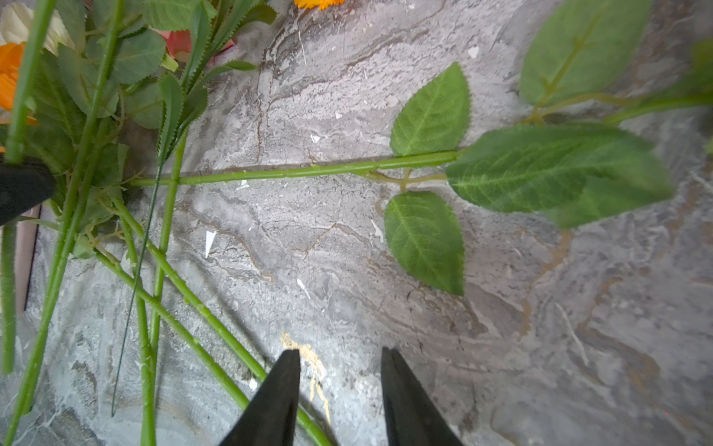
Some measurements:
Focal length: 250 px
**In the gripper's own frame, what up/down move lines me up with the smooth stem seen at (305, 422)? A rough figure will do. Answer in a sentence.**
The gripper should go 63 mm down.

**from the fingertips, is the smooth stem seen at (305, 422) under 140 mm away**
Yes.

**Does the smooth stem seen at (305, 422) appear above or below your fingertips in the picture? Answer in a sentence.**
In the picture, the smooth stem seen at (305, 422) is below the fingertips.

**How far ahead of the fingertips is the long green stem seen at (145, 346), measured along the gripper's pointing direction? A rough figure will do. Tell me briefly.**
58 mm or so.

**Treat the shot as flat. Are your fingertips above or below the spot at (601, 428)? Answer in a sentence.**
The fingertips appear above the spot at (601, 428) in the shot.

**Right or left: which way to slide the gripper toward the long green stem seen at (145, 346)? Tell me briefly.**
Left.

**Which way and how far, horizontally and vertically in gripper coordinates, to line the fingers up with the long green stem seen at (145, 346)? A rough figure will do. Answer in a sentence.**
You'd move 142 mm left and 67 mm down.

